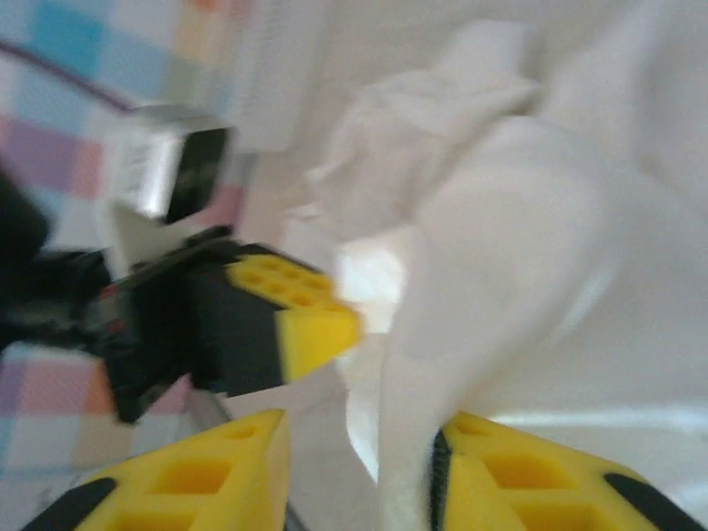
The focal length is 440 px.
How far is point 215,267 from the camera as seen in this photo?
19.9 cm

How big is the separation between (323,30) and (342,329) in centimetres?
52.7

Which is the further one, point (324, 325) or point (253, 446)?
point (324, 325)

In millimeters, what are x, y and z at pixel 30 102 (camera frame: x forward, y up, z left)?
(606, 232, 448)

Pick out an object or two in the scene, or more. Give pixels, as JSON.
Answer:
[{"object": "shirt", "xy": [498, 254]}]

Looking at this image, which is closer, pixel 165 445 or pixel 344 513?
pixel 344 513

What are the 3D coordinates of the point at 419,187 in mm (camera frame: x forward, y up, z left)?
(366, 67, -60)

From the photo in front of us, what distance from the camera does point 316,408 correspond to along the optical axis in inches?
17.01

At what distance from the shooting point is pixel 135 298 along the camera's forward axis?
6.57 inches

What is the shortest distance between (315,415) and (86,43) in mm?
624

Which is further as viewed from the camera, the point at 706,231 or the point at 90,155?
the point at 90,155

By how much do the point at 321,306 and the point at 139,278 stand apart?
0.246ft

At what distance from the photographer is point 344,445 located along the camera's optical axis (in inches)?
15.20

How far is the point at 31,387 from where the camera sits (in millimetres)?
658

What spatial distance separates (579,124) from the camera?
221 millimetres

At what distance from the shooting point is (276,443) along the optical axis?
0.083m

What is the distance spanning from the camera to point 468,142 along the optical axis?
0.297m

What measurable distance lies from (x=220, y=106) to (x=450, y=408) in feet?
2.452
